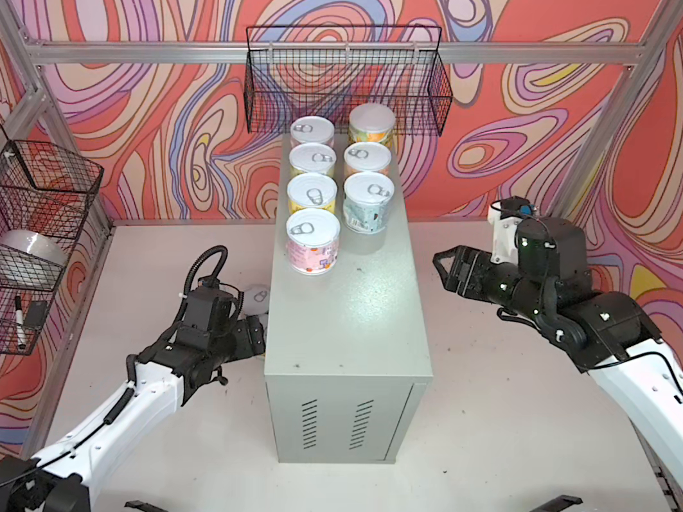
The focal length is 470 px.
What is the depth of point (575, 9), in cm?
89.7
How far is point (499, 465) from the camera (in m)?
0.849
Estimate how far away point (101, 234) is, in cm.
125.7
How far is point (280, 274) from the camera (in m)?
0.685
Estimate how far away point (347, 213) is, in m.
0.730
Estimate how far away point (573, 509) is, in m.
0.661
